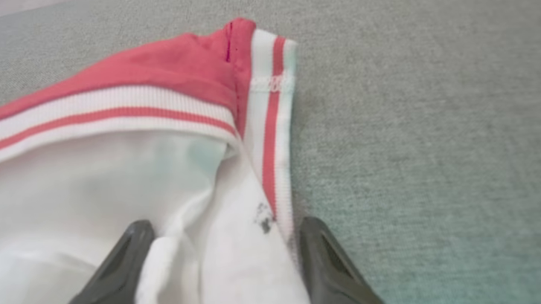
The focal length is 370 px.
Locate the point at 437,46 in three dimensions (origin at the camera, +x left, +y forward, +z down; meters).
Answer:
(-0.061, 0.151, -0.038)

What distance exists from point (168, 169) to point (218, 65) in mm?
42

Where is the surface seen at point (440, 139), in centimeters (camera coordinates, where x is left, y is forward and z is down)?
(-5.0, 11.7, -0.3)

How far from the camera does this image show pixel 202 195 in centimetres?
10.0

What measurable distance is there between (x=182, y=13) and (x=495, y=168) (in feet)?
0.545

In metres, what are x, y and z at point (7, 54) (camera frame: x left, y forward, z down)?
(0.150, 0.200, -0.057)

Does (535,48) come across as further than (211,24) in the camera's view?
No

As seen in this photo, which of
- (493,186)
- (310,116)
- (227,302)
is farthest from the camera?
(310,116)

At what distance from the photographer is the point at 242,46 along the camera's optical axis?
0.428 feet

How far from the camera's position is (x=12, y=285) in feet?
0.262

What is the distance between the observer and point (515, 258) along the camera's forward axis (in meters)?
0.089

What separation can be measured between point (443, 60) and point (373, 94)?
31 millimetres

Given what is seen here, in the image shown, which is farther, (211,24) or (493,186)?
(211,24)

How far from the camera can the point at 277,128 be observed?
0.385ft

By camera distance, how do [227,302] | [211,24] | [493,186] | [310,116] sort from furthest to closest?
[211,24]
[310,116]
[493,186]
[227,302]

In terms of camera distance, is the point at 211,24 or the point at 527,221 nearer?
the point at 527,221

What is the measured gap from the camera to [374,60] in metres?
0.148

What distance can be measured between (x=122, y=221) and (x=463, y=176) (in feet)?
0.311

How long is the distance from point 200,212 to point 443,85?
0.092 m

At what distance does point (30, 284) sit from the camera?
0.081 meters

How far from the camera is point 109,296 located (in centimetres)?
7.3

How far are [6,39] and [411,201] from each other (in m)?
0.251

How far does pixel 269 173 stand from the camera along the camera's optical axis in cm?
10.8
